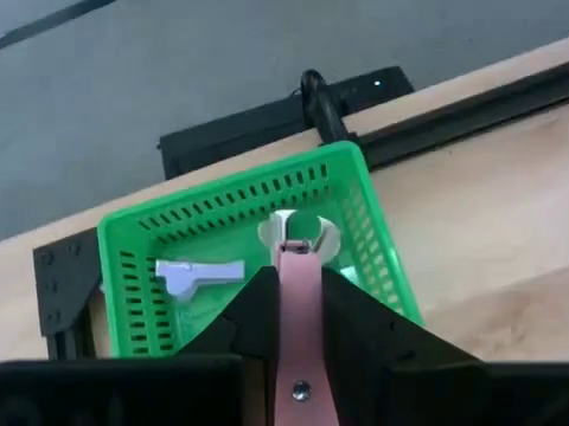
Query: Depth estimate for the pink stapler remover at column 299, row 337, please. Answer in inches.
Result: That's 3.6 in.
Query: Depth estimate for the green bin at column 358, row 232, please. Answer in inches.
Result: That's 8.6 in.
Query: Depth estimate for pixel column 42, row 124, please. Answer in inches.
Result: That's 55.3 in.
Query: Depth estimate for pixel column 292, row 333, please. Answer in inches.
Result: That's 3.6 in.
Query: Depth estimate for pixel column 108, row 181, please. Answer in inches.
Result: That's 50.7 in.
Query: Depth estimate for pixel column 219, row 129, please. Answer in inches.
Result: That's 26.8 in.
